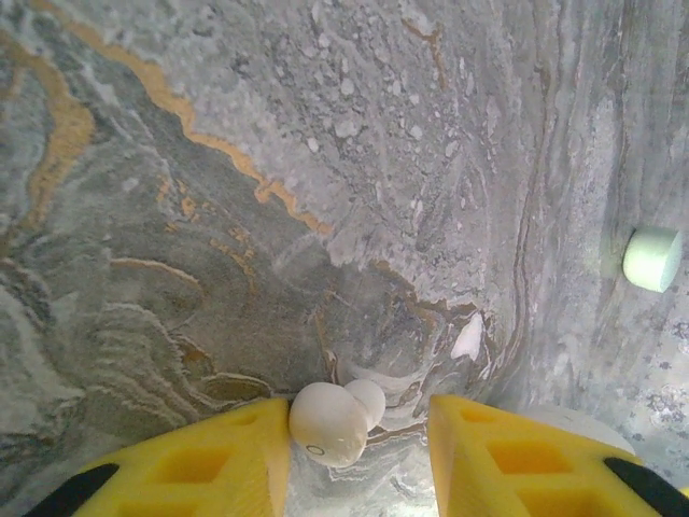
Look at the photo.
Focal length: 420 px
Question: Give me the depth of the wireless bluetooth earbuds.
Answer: The camera is 8.8 cm from the wireless bluetooth earbuds.

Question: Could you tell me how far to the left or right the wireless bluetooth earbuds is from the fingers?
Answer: Estimate: 0.6 cm to the left.

